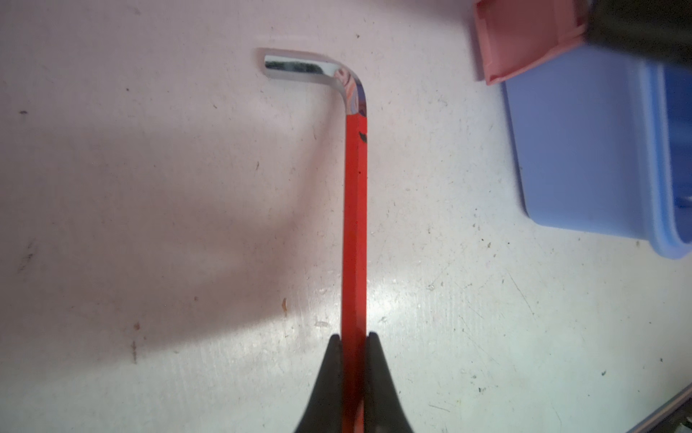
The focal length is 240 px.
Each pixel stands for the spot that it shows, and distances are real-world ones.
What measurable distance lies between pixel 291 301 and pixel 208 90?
0.107 meters

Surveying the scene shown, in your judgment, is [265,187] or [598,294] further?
[598,294]

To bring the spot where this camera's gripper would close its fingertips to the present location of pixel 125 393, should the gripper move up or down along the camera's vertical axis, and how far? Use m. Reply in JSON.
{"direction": "down", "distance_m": 0.027}

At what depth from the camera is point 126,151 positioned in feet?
0.348

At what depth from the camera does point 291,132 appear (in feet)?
0.417

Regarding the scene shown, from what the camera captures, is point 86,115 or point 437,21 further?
point 437,21

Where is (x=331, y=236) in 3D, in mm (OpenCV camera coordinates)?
(-10, 13, 138)

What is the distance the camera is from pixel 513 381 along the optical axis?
0.194m

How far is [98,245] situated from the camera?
0.105 meters

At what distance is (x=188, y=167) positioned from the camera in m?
0.114

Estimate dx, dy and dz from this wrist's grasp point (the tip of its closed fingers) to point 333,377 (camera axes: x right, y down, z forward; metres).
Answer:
(-0.004, -0.006, -0.023)

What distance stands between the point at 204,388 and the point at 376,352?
9.9 centimetres

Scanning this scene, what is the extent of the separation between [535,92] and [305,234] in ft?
0.513

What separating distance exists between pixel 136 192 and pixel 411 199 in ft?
0.464

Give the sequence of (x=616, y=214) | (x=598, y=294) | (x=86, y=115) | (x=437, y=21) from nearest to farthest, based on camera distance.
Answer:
1. (x=86, y=115)
2. (x=616, y=214)
3. (x=437, y=21)
4. (x=598, y=294)

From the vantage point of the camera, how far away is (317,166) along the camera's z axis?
133 millimetres

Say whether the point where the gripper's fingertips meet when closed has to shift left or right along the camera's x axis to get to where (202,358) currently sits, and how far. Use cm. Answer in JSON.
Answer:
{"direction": "left", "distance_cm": 7.2}

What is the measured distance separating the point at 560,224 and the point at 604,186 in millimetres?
42

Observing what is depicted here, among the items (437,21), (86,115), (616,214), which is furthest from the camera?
(437,21)

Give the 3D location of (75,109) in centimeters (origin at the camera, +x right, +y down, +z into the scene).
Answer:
(-11.3, -3.9, 10.0)

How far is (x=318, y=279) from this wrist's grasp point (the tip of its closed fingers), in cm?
4.9

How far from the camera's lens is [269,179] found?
125 millimetres

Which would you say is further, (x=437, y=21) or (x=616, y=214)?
(x=437, y=21)

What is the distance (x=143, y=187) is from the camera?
0.109 m

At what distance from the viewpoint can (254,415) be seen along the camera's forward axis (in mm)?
131

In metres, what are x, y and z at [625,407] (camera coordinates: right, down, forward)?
(0.285, 0.188, 0.249)
